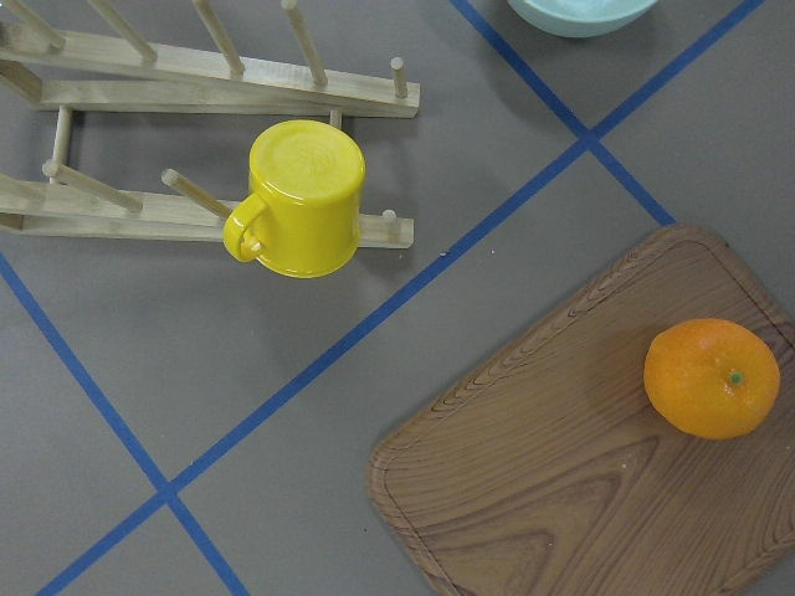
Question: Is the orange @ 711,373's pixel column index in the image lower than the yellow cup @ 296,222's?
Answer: no

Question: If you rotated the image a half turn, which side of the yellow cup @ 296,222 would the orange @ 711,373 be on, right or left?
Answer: left

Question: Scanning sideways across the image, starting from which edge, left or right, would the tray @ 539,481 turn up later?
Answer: left

